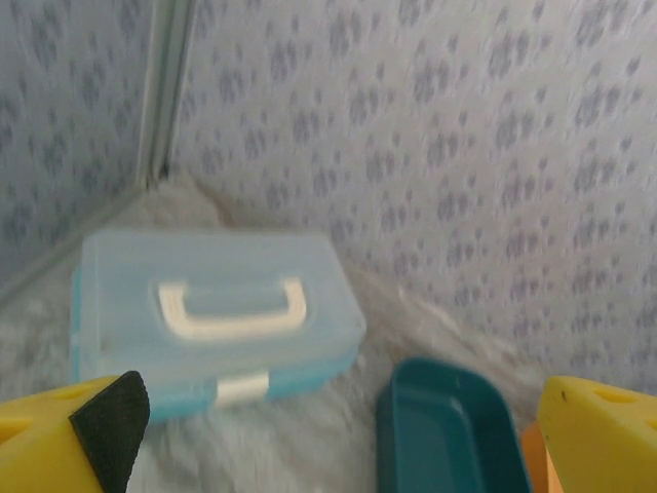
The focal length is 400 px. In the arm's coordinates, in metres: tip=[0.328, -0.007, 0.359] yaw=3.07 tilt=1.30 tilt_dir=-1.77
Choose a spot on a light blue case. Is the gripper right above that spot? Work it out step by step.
Light blue case: pixel (216, 308)
Where the gripper would land: below the picture
Error right in the picture ~ -0.023 m
Error up in the picture ~ 0.179 m
Picture right, in the arm's axes = (cos(yaw), sin(yaw)) = (cos(3.07), sin(3.07)) = (-0.997, 0.072)
Picture up, in the arm's axes = (-sin(yaw), cos(yaw)) = (-0.072, -0.997)
Move = error right * picture right + error up * picture up = -0.023 * (-0.997, 0.072) + 0.179 * (-0.072, -0.997) = (0.010, -0.180) m
Target = tip + move = (0.328, -0.007) + (0.010, -0.180) = (0.338, -0.187) m
Length of the move = sqrt(0.010**2 + (-0.180)**2) = 0.180 m
Lined up (within 0.02 m)? 0.180 >= 0.02, so no
